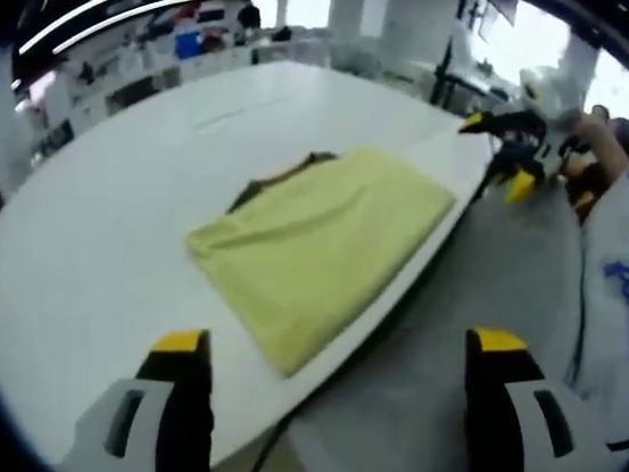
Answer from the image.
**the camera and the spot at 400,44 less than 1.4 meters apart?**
no

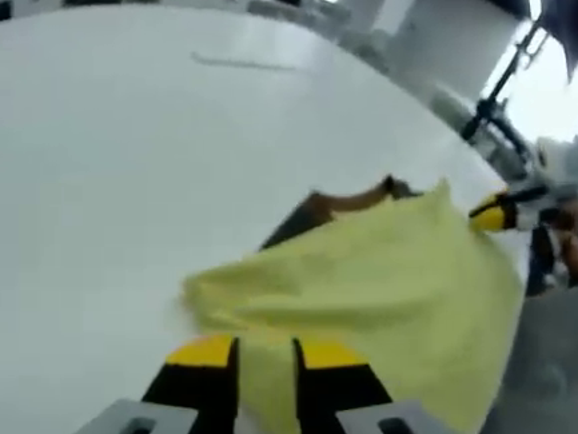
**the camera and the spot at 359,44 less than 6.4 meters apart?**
yes

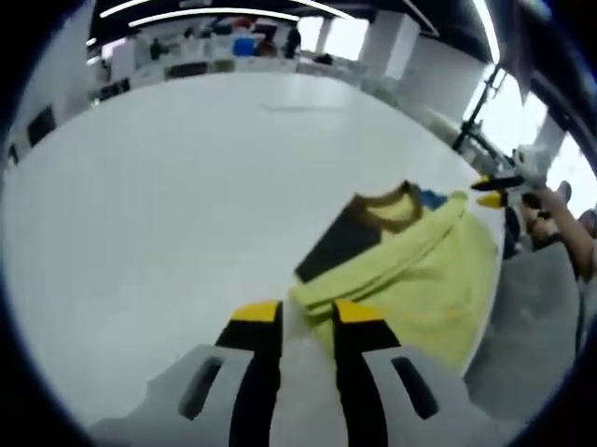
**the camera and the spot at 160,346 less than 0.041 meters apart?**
no

